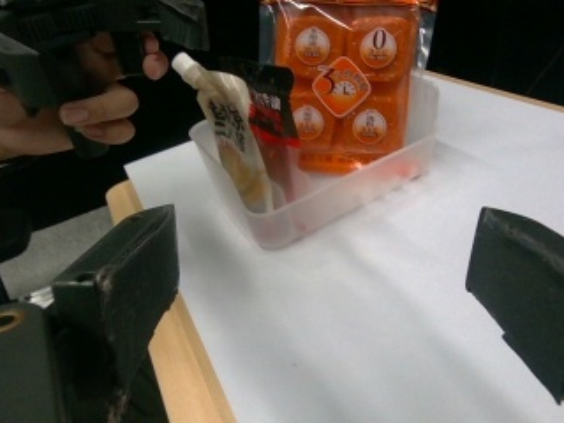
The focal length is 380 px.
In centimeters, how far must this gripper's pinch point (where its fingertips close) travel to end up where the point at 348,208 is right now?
27.9

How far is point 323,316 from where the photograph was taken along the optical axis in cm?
29.9

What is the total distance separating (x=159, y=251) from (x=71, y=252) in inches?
65.00

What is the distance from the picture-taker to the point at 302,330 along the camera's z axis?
29.2cm

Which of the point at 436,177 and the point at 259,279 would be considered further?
the point at 436,177

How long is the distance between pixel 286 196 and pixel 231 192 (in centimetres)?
5.3

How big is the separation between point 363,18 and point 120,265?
0.397m

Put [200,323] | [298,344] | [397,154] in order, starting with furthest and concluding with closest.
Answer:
[397,154]
[200,323]
[298,344]

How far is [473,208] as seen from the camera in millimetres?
364

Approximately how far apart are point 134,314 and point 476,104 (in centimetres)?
57.4

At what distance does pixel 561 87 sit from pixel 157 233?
5.706 feet

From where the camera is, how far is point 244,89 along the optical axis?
0.328 metres

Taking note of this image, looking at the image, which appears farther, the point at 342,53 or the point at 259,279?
the point at 342,53

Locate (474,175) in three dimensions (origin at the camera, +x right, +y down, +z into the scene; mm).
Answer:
(205, -38, 405)

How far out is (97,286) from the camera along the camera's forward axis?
6.0 centimetres

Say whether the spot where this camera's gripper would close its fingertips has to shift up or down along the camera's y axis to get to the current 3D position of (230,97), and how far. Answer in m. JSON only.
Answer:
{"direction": "up", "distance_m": 0.100}

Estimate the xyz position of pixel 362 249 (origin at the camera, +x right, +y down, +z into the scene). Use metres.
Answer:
(0.073, 0.035, 0.349)

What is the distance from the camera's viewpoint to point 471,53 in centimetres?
150.4

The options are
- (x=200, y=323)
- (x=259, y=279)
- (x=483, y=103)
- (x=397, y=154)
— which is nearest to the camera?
(x=200, y=323)

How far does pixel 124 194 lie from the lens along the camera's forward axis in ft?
1.750

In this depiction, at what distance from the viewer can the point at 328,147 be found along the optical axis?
1.415 ft

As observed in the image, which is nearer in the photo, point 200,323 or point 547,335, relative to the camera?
point 547,335

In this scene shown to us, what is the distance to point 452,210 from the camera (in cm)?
36.8

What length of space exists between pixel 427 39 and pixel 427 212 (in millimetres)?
182

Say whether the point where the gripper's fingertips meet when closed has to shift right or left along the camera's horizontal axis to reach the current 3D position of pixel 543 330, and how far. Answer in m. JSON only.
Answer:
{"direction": "right", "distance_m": 0.036}

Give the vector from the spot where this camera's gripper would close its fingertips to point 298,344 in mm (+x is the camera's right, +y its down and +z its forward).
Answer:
(3, 92, 171)

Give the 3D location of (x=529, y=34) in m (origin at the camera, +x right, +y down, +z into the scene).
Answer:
(0.879, -0.629, 1.342)
